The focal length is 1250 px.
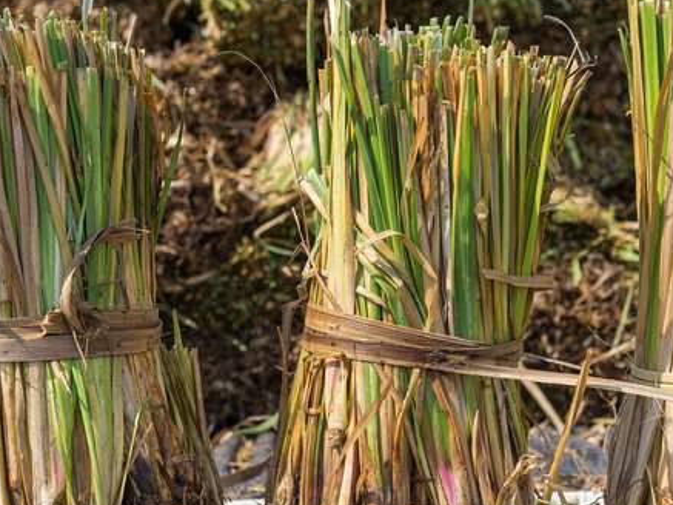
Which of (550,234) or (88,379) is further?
(550,234)

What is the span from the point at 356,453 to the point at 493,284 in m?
0.26

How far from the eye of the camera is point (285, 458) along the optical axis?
156cm

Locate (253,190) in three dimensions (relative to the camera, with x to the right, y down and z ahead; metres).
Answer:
(-0.22, -0.17, 3.36)

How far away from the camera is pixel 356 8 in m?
3.29

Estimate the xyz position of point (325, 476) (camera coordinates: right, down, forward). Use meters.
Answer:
(-0.01, 0.27, 1.50)

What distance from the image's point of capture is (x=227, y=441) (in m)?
3.30

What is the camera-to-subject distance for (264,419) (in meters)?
3.39

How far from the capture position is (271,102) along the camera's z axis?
11.5 ft

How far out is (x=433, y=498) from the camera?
147 centimetres

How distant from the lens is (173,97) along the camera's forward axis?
131 inches

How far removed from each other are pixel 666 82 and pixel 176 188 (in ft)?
6.36

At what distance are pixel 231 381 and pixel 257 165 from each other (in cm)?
59

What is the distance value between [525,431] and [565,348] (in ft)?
5.96

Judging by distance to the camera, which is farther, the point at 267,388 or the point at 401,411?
the point at 267,388

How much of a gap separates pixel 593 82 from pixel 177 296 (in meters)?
1.29

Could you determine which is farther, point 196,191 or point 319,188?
point 196,191

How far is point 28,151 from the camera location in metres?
1.53

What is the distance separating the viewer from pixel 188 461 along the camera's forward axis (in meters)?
1.59

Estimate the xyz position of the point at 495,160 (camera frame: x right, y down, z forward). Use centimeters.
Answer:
(19, -11, 150)

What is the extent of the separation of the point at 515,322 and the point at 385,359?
0.18 metres
